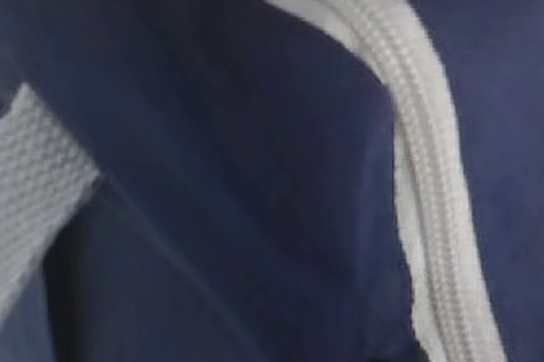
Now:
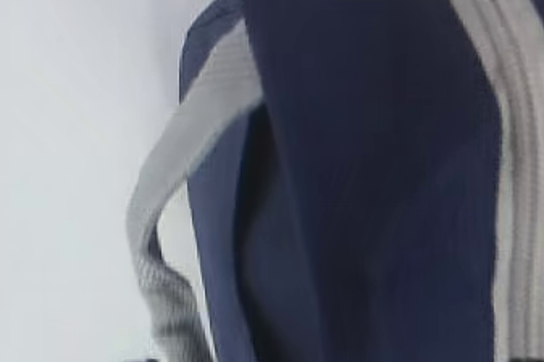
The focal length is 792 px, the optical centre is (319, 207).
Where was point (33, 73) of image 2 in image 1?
out of view
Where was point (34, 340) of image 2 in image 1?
out of view
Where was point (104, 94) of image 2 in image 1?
out of view
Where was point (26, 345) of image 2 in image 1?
out of view
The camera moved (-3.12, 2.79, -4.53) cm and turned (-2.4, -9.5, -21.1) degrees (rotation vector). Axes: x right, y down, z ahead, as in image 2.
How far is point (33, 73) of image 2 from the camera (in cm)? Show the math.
Same point in image 1: out of view, so can't triangulate
Depth ≈ 39.3 cm
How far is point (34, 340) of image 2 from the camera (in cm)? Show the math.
Same point in image 1: out of view, so can't triangulate
Depth ≈ 37.7 cm
